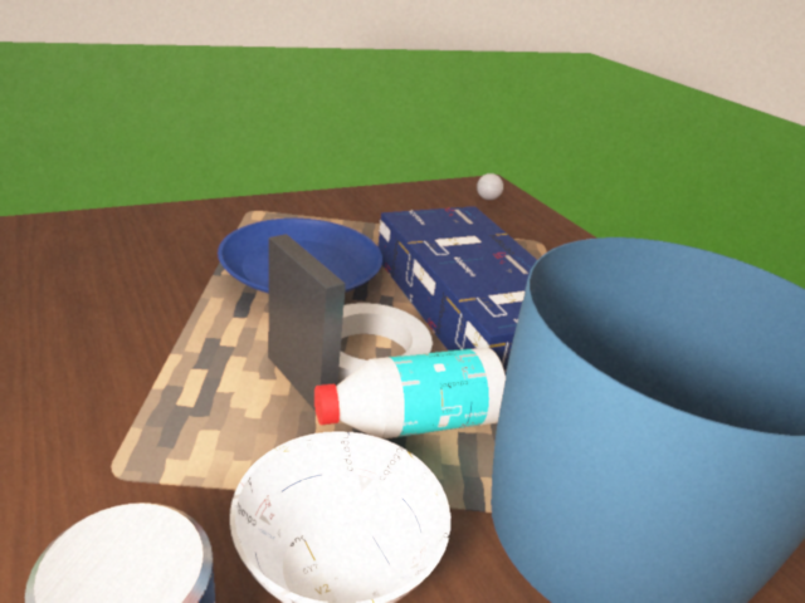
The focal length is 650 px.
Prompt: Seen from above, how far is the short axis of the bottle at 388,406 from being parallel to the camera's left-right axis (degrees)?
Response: 68°

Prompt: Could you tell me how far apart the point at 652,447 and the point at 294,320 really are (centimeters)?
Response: 29.9 centimeters

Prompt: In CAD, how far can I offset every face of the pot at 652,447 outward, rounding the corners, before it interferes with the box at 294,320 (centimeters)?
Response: 13.0 centimeters

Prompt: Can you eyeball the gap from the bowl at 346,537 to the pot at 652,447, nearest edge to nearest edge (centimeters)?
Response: 4.2 centimeters

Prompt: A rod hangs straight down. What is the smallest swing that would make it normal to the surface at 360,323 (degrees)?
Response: 90°

